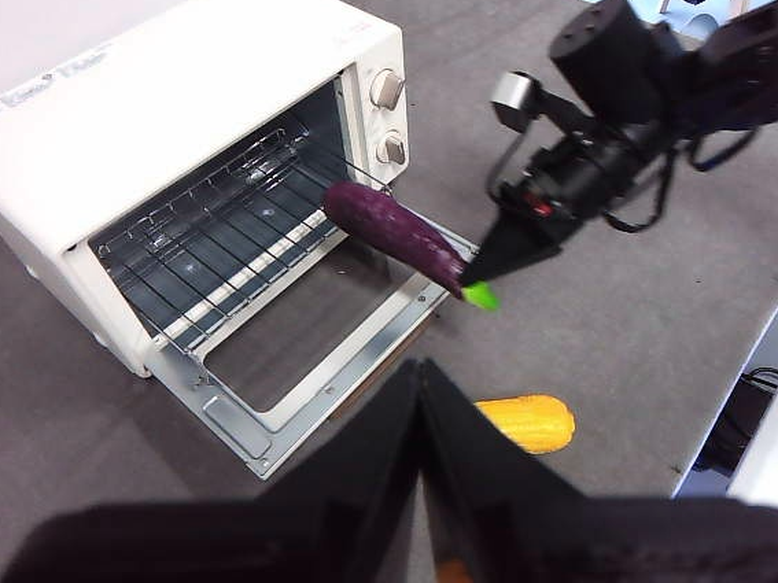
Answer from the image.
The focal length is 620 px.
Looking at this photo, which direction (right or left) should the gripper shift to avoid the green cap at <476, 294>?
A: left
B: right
A: left
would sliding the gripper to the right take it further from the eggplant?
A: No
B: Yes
B: Yes
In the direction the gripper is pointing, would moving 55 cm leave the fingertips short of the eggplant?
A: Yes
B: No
B: No
